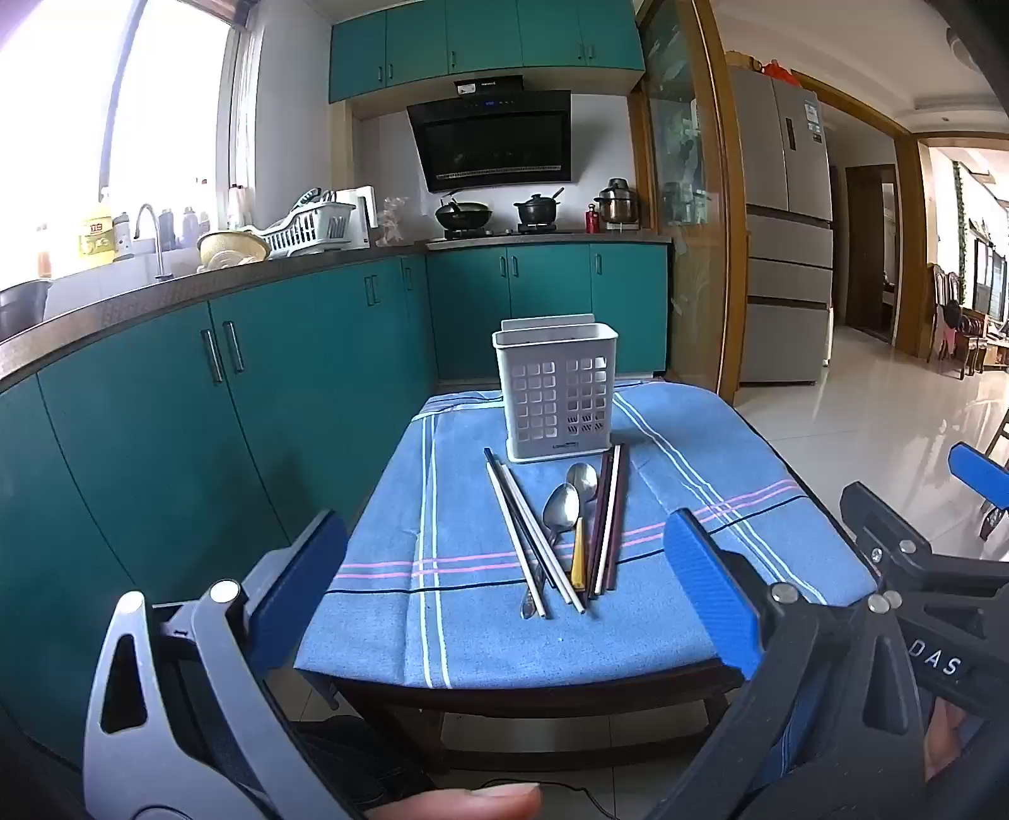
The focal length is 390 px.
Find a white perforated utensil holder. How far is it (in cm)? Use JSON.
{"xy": [555, 395], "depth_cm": 46.7}
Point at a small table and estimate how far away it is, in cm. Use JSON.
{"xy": [555, 691], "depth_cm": 22.0}
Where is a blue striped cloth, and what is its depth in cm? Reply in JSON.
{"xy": [694, 480], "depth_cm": 42.5}
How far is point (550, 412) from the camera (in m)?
0.48
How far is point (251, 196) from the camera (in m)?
1.21
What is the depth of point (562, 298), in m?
1.96
